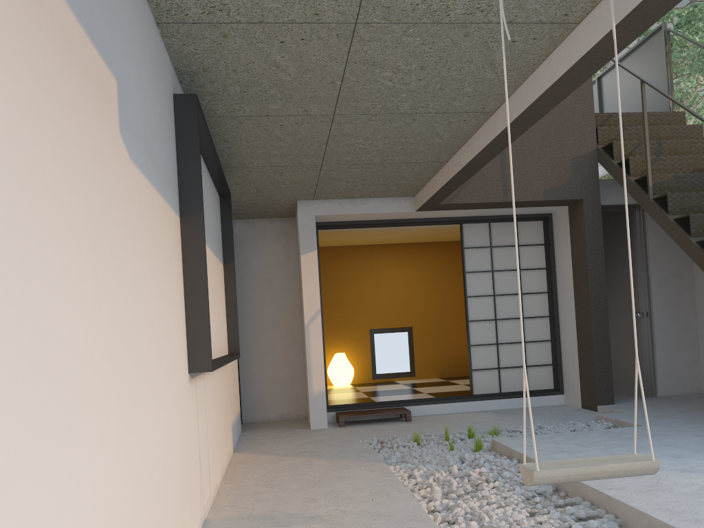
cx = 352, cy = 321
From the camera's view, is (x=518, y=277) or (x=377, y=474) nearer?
(x=518, y=277)

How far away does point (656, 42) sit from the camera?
21.9 feet

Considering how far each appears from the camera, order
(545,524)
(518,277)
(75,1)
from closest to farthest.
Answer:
(75,1) → (518,277) → (545,524)

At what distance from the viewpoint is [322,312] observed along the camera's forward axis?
625 centimetres

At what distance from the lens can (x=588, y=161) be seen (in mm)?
5828

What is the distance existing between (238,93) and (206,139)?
32cm

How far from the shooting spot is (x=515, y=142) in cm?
575

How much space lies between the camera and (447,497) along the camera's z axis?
132 inches

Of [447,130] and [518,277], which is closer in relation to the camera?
[518,277]

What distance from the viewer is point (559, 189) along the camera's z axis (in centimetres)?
579

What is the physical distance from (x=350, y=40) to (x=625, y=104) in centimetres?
583

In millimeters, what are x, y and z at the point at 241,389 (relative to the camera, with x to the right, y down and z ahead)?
(-1181, 729, 6498)

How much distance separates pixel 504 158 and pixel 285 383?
126 inches

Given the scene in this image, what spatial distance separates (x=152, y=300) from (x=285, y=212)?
440 centimetres

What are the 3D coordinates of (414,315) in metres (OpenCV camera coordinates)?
(0.94, -0.09, 9.13)

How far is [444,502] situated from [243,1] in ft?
8.20

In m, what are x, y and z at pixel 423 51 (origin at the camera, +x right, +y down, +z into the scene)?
(0.33, -1.26, 2.83)

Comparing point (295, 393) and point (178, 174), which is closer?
point (178, 174)

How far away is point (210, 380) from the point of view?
141 inches

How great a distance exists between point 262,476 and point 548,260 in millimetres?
4097

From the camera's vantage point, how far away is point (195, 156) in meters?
2.79

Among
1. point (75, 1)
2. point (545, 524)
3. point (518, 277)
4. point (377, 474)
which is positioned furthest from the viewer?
point (377, 474)

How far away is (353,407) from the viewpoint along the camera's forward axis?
618cm
